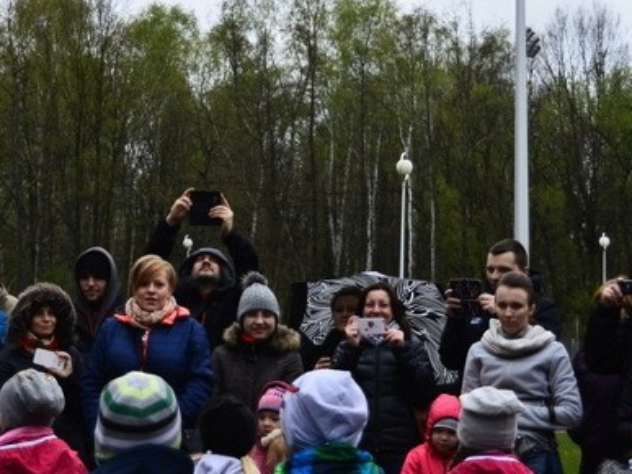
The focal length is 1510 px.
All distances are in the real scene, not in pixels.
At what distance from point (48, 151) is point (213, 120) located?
24.2 feet

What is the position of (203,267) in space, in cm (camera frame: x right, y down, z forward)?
(-75, 20, 1008)

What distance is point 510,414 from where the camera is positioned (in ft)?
19.9

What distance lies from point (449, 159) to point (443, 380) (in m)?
50.7

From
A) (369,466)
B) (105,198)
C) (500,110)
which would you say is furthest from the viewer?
(500,110)

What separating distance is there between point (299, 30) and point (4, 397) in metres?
51.3

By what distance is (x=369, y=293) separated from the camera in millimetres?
9072

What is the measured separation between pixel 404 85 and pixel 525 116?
4633 centimetres

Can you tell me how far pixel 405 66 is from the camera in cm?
6141

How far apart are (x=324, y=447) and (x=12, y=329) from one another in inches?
153

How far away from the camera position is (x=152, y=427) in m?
4.93

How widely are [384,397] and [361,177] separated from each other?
5112 cm

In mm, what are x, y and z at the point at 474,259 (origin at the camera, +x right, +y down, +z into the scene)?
(5994, 823, 58276)

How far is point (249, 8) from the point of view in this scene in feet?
188

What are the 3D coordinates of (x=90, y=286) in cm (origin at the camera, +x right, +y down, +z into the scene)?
(-140, 31, 936)

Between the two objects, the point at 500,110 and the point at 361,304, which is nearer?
the point at 361,304

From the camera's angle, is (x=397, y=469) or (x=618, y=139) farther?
(x=618, y=139)

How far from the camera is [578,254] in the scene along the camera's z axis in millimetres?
62221

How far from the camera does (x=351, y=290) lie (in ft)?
32.4

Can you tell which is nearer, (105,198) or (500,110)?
(105,198)

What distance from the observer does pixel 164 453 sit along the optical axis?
4.68 m

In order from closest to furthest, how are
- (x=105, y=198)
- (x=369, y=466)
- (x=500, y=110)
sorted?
1. (x=369, y=466)
2. (x=105, y=198)
3. (x=500, y=110)

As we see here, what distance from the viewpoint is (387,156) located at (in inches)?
2402
